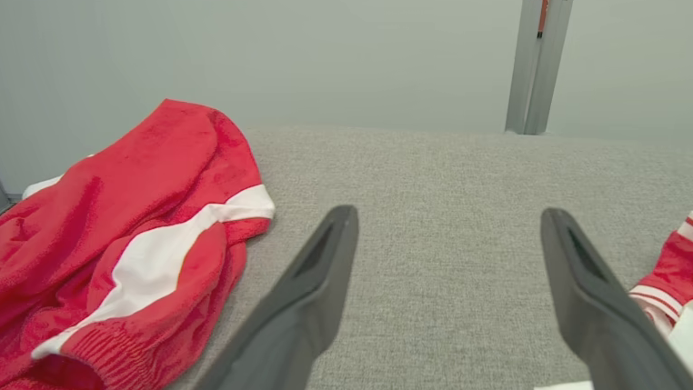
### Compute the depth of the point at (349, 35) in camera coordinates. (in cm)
around 71.9 cm

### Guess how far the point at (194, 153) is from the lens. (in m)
around 0.352 m

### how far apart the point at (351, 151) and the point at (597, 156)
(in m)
around 0.234 m

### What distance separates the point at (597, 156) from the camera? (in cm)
around 38.7 cm

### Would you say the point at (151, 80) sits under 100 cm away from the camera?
yep

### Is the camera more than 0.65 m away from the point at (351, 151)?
nope

